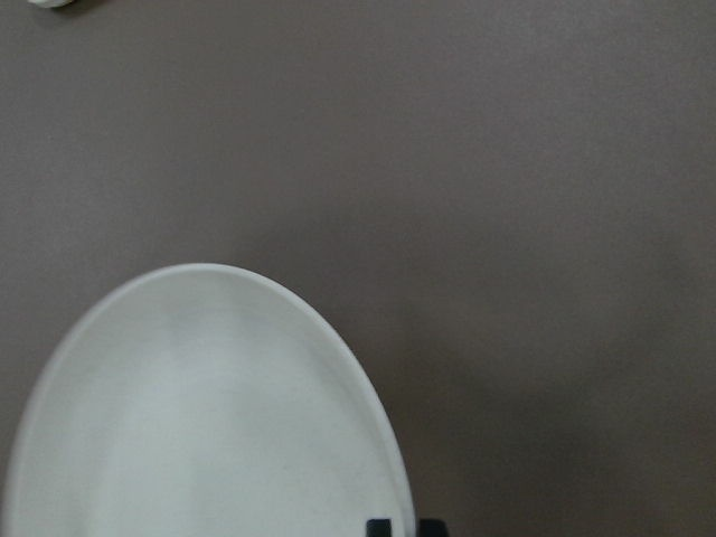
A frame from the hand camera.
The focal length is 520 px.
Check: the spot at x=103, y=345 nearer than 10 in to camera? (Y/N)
Y
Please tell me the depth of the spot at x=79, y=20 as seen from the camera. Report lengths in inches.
13.8 in
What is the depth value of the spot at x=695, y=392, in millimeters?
178 mm
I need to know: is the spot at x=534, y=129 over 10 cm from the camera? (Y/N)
Y
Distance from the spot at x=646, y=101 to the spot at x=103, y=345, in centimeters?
24.3 cm
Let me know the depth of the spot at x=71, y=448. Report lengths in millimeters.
218 mm
